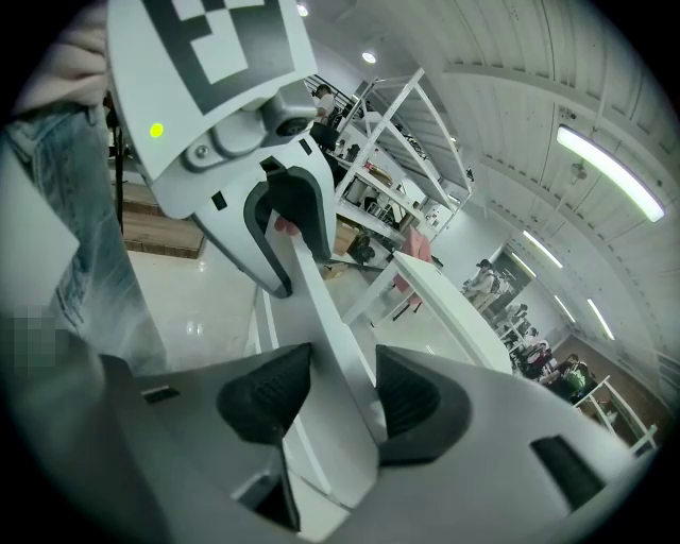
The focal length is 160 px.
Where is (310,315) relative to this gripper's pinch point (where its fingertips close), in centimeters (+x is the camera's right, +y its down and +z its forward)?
(-1.8, -1.4, 1.8)

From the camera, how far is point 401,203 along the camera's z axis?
64.49 inches

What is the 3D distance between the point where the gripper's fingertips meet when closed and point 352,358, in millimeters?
19

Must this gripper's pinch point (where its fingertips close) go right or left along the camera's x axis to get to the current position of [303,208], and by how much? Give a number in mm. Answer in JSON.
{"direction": "left", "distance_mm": 28}

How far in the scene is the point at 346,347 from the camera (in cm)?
10.8

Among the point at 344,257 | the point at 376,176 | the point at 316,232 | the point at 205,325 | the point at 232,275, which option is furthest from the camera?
the point at 344,257

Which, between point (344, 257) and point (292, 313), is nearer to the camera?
point (292, 313)

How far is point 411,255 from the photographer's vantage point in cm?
164.9

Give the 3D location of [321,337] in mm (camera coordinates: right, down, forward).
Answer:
(-15, 53, 114)

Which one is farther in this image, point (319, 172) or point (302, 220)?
point (302, 220)

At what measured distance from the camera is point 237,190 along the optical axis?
0.257 ft

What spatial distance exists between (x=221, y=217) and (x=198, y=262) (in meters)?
1.298

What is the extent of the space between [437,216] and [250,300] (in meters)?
2.676

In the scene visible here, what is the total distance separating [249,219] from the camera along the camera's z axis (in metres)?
0.088

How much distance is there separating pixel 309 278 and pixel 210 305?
1048 mm

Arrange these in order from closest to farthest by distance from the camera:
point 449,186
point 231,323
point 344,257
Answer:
1. point 231,323
2. point 344,257
3. point 449,186

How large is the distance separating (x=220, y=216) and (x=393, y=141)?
177.2 cm

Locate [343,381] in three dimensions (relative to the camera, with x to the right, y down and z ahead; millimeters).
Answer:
(2, 79, 95)

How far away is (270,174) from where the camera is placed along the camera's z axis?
0.111 meters

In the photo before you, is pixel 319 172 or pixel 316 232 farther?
pixel 316 232

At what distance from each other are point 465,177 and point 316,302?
2.694 m

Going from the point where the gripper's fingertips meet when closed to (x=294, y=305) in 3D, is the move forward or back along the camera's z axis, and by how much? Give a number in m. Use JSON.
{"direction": "forward", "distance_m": 0.036}

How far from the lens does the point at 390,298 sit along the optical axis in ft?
6.878

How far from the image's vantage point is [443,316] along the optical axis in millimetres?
570

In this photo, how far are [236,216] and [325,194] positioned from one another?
7.3 cm

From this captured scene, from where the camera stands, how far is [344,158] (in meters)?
1.351

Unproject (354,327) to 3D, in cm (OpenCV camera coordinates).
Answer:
(11.2, 53.4, 133.6)
